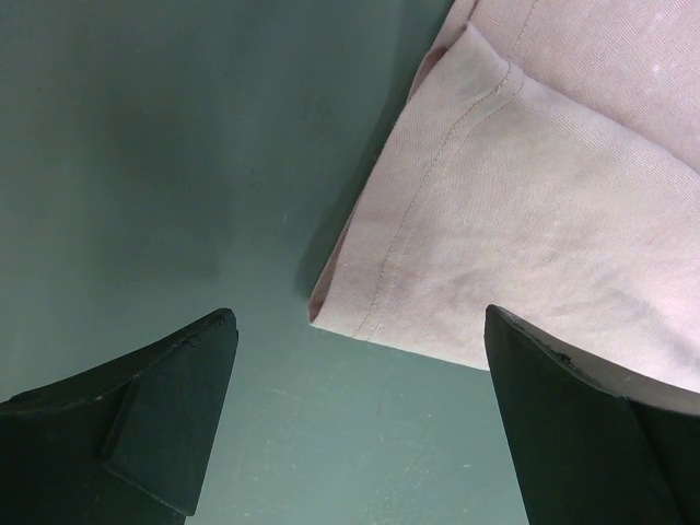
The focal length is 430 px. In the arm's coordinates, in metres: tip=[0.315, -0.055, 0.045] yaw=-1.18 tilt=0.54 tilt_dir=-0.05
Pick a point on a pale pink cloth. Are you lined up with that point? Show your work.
Pale pink cloth: at (511, 197)
Spot straight below the gripper: (348, 298)
Gap right in the image ≈ 0.071 m
Gap up in the image ≈ 0.033 m
Image right, in the arm's axes = (cos(yaw), sin(yaw)) = (cos(-1.18), sin(-1.18)) = (0.381, -0.925)
Image up, in the arm's axes = (-sin(yaw), cos(yaw)) = (0.925, 0.381)
Move = gap right * image right + gap up * image up = 0.071 * (0.381, -0.925) + 0.033 * (0.925, 0.381) = (0.058, -0.053) m
Target = tip + move = (0.315, -0.055) + (0.058, -0.053) = (0.373, -0.108) m
Distance to move = sqrt(0.058^2 + (-0.053)^2) = 0.079 m
Lined up (within 0.02 m)? 0.079 >= 0.02, so no
